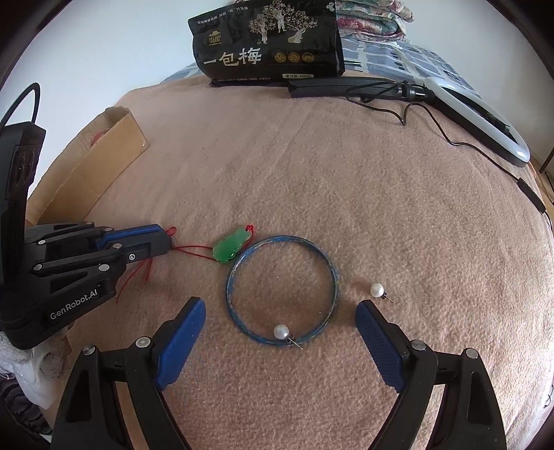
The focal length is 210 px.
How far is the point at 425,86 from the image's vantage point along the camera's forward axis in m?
0.231

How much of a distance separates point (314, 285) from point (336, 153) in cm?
12.2

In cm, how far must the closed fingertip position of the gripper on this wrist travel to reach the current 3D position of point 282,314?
1.1

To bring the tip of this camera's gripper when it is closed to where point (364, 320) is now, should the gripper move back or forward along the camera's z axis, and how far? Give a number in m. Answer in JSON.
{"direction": "back", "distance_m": 0.031}

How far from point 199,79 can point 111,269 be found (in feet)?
1.418

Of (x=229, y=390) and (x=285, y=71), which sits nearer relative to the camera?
(x=229, y=390)

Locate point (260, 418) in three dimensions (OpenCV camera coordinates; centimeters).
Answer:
(-1.1, 10.4, 9.2)

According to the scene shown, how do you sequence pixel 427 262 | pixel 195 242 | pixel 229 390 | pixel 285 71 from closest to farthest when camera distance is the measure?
1. pixel 229 390
2. pixel 427 262
3. pixel 195 242
4. pixel 285 71

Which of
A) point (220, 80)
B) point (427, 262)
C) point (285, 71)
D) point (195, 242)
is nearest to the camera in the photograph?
point (427, 262)

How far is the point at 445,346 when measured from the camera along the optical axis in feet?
0.307

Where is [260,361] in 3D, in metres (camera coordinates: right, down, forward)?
(-0.011, 0.070, 0.109)

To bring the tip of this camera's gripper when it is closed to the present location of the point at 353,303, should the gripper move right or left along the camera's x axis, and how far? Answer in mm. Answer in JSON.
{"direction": "right", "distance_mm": 43}

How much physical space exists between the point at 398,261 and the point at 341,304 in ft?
0.162

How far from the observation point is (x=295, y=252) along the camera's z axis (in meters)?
0.139

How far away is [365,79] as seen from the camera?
20.9cm

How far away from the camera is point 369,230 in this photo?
13.9 centimetres

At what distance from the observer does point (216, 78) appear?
0.283 m

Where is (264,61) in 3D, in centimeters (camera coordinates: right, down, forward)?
(-2.1, -25.8, 22.6)

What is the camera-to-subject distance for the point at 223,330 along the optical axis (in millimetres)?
120

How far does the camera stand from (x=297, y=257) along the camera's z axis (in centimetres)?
13.7

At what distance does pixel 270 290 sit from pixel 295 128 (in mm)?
167

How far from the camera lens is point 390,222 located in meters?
0.140

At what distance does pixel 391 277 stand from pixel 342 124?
0.554 feet

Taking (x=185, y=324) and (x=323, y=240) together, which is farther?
(x=323, y=240)

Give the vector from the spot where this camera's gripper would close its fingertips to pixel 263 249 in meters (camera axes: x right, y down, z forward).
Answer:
(-0.011, -0.030, 0.014)

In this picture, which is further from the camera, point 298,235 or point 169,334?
point 298,235

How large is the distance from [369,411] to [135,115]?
0.552 metres
